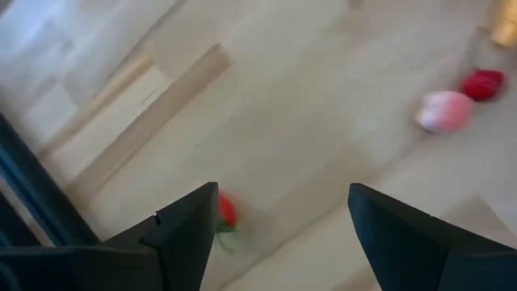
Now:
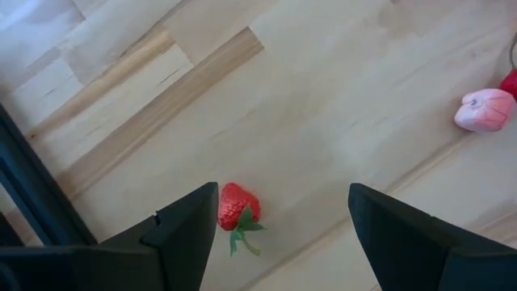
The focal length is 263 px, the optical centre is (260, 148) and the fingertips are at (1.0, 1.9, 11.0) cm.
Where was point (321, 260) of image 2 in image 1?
[298, 255]
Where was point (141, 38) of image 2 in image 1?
[124, 60]
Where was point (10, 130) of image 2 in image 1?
[22, 150]
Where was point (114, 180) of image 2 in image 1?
[113, 190]
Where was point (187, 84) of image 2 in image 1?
[167, 100]
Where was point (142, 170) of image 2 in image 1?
[136, 179]
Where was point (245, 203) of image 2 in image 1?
[221, 207]
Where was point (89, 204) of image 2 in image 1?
[93, 211]
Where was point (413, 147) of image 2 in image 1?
[379, 148]
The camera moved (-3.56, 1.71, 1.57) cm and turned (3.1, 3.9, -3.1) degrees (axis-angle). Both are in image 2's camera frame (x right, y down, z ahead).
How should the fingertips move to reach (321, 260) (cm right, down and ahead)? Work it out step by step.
Match in image 1: (298, 255)
Lens distortion: small
Corrected for the turn = (298, 255) rotated by (-3.1, -3.9, 3.1) degrees = (274, 273)
Disparity in x = 274 - 321 = -47 px
Pixels from centre = 274 - 260 = 14 px
Depth = (focal length · move right - pixels from centre · move ahead) / disparity = (263 · (-3.56) - 14 · 1.57) / (-47) = (-936.28 - 21.98) / (-47) = -958.26 / (-47) = 20.4 cm
Right of the camera = (x - centre x) · depth / focal length = (321 - 260) · 20.4 / 263 = 4.7 cm
Down from the camera = (y - centre y) · depth / focal length = (260 - 148) · 20.4 / 263 = 8.7 cm
Offset = (right, down, depth) - fingertips = (4.7, 8.7, 20.4) - (1.0, 1.9, 11.0) = (3.7, 6.8, 9.4) cm
Between the fingers? no
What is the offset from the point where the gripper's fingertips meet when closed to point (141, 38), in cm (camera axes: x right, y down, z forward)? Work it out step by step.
Match in image 1: (124, 60)
Lens distortion: small
Corrected for the turn = (124, 60) rotated by (-3.1, -3.9, 3.1) degrees = (108, 65)
Disparity in x = 108 - 141 = -33 px
Pixels from centre = 108 - 260 = -152 px
Depth = (focal length · move right - pixels from centre · move ahead) / disparity = (263 · (-3.56) - (-152) · 1.57) / (-33) = (-936.28 - (-238.64)) / (-33) = -697.64 / (-33) = 21.1 cm
Right of the camera ≈ -9.7 cm
Down from the camera ≈ -8.9 cm
Offset = (right, down, depth) - fingertips = (-9.7, -8.9, 21.1) - (1.0, 1.9, 11.0) = (-10.7, -10.8, 10.1) cm
Between the fingers? no
